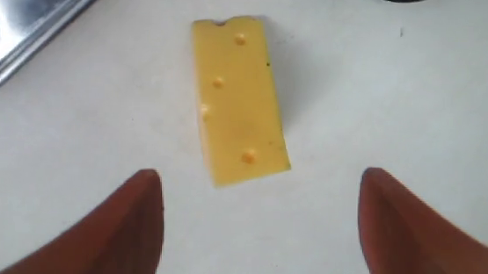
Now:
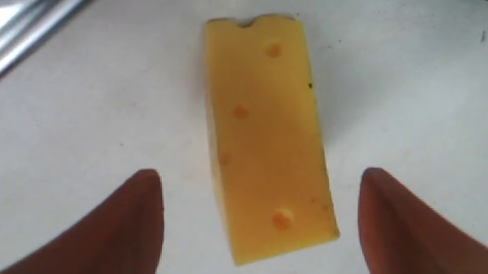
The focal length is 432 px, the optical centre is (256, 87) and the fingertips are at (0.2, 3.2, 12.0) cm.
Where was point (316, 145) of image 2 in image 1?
[273, 105]
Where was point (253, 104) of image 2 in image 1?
[226, 79]
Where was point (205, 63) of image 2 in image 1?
[191, 51]
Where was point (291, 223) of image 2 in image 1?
[255, 159]
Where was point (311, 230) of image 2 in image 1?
[270, 164]
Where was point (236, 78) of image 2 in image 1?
[214, 59]
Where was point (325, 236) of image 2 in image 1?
[280, 168]
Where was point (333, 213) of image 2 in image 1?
[286, 152]
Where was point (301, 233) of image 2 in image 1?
[262, 165]
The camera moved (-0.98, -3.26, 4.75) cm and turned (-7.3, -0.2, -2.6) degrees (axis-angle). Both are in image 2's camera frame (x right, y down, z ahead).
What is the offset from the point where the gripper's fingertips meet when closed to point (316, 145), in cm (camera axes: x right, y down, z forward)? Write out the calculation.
Match in image 1: (273, 105)
Lens distortion: small
Corrected for the turn = (273, 105) rotated by (7.3, 0.2, 2.6) degrees = (275, 51)
Shift in y = 51 - 145 = -94 px
Pixels from centre = 51 - 87 = -36 px
Depth = (focal length * move down - pixels from centre * move ahead) / shift = (432 * (-3.26) - (-36) * 4.75) / (-94) = (-1408.32 - (-171)) / (-94) = -1237.32 / (-94) = 13.2 cm
Right of the camera = (x - centre x) * depth / focal length = (316 - 256) * 13.2 / 432 = 1.8 cm
Down from the camera = (y - centre y) * depth / focal length = (145 - 87) * 13.2 / 432 = 1.8 cm
From the fingertips = (right, down, depth) - fingertips = (1.8, 1.8, 13.2) - (0.2, 3.2, 12.0) = (1.6, -1.4, 1.2) cm
Is that point where the fingertips would close? no
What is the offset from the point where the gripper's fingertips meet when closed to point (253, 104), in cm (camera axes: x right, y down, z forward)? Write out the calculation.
Match in image 1: (226, 79)
Lens distortion: small
Corrected for the turn = (226, 79) rotated by (7.3, 0.2, 2.6) degrees = (229, 22)
Shift in y = 22 - 104 = -82 px
Pixels from centre = 22 - 87 = -65 px
Depth = (focal length * move down - pixels from centre * move ahead) / shift = (432 * (-3.26) - (-65) * 4.75) / (-82) = (-1408.32 - (-308.75)) / (-82) = -1099.57 / (-82) = 13.4 cm
Right of the camera = (x - centre x) * depth / focal length = (253 - 256) * 13.4 / 432 = -0.1 cm
Down from the camera = (y - centre y) * depth / focal length = (104 - 87) * 13.4 / 432 = 0.5 cm
From the fingertips = (right, down, depth) - fingertips = (-0.1, 0.5, 13.4) - (0.2, 3.2, 12.0) = (-0.3, -2.7, 1.4) cm
Is that point where the fingertips would close? no
